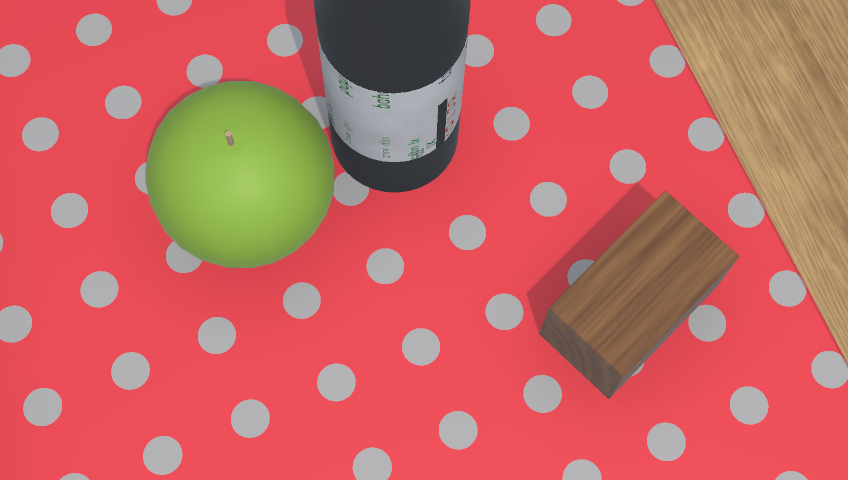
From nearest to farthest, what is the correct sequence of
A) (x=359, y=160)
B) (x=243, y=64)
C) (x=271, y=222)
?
1. (x=271, y=222)
2. (x=359, y=160)
3. (x=243, y=64)

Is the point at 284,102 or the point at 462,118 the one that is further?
the point at 462,118

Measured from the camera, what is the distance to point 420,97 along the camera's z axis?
57.5 centimetres

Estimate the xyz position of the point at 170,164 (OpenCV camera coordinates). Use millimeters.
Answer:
(-106, -31, 606)

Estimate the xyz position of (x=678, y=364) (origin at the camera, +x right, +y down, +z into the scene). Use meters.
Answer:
(0.114, 0.056, 0.652)

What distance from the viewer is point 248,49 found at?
27.44 inches

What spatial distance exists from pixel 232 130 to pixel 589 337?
172 millimetres

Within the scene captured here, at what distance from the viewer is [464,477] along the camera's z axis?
636mm

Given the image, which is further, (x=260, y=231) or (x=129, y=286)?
(x=129, y=286)

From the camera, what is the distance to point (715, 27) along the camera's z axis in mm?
1685

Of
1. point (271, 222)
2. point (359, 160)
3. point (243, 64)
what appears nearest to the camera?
point (271, 222)

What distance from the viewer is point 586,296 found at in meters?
0.613

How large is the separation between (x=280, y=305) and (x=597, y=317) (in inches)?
5.75

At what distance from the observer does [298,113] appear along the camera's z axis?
0.620 m

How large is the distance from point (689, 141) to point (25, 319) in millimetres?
317

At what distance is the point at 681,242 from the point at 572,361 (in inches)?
2.89

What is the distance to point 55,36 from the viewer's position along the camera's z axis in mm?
698

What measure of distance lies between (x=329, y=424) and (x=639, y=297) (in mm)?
147

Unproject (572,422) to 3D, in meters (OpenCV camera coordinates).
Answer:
(0.066, 0.081, 0.644)

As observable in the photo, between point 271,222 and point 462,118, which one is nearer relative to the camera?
point 271,222

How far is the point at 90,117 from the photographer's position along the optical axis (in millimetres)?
685

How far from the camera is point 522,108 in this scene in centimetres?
68.9

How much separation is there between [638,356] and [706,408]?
61 millimetres
